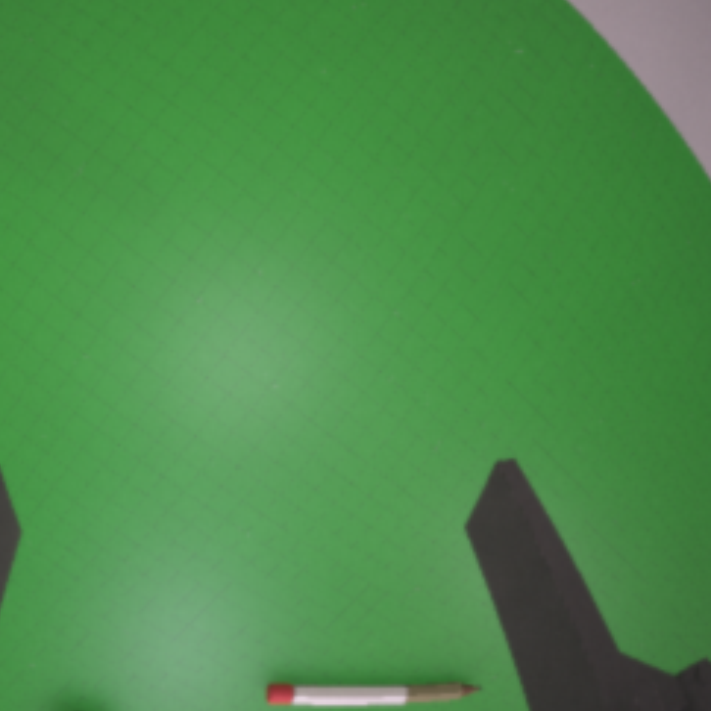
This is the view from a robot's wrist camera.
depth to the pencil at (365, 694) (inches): 9
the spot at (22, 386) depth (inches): 6
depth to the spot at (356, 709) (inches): 9
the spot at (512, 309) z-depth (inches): 8
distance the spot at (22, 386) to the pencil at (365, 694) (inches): 8
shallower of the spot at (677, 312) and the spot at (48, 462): spot at (48, 462)
